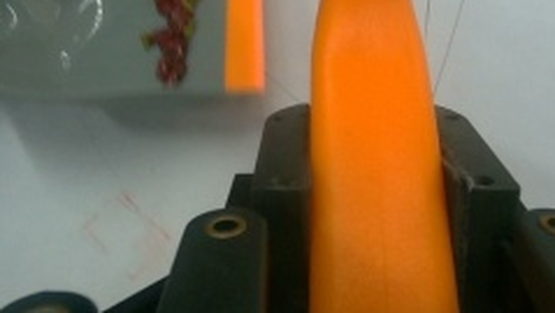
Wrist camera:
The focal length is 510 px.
**From the camera, how far is point (398, 279)? Answer in a sentence.**
The depth at point (398, 279) is 7.5 centimetres.

**Verify: point (8, 170) has smaller depth from the camera than point (388, 121). (yes/no)**
no

**Which is the closer of the two, point (70, 300) or point (512, 5)? Answer in a sentence.**
Comparing point (70, 300) and point (512, 5), the smaller distance from the camera belongs to point (70, 300).

